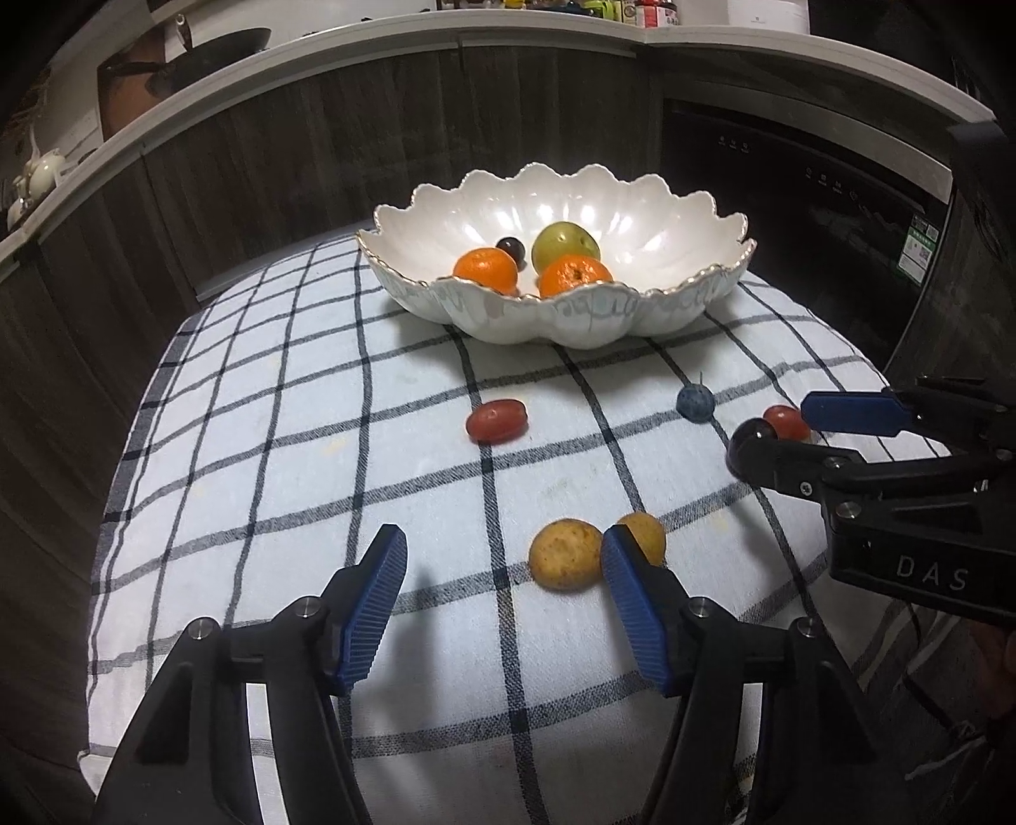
Operator: Give the 3D coordinates of the blueberry relative to the camera origin, in cm, with the axis convention x right, y down, z forward.
Robot: (9.7, -1.4, 18.1)
